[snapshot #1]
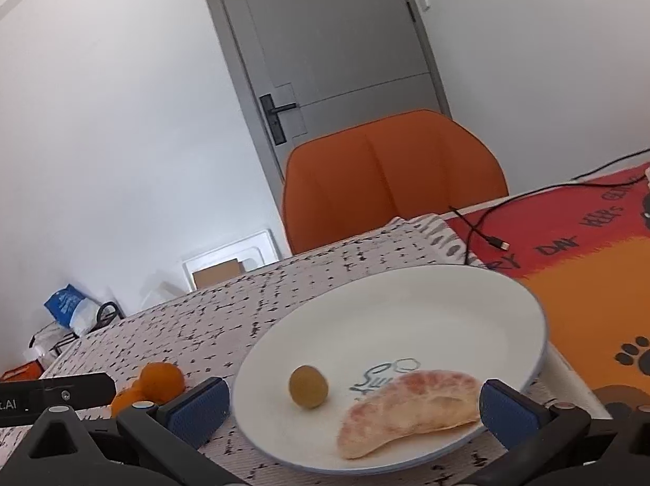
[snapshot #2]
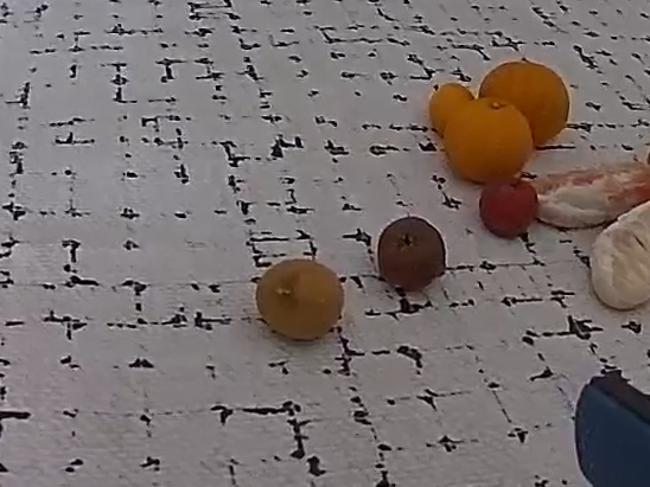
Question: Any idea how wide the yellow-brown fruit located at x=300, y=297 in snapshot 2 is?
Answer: roughly 2.9 cm

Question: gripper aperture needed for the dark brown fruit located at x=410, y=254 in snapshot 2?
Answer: roughly 2.6 cm

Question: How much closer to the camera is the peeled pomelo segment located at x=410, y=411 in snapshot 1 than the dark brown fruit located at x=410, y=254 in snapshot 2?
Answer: 10.0 cm

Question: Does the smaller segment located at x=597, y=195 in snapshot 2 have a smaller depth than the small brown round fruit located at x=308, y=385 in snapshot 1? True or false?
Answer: false

